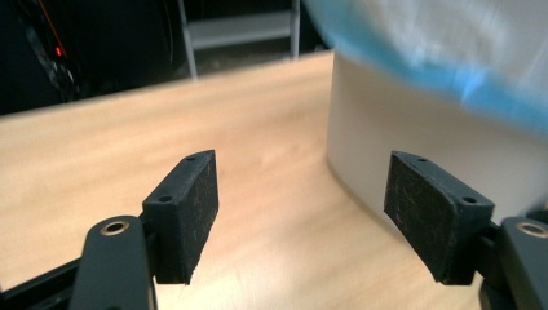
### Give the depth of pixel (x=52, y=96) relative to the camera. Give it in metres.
Looks like 1.160 m.

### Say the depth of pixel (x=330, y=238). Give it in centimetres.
Looks like 23.4 cm.

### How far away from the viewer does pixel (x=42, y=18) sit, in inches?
Estimated at 53.3 in.

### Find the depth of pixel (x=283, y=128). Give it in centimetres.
It's 35.7 cm away.

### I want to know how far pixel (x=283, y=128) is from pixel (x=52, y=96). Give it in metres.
It's about 1.252 m.

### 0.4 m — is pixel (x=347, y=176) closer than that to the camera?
yes

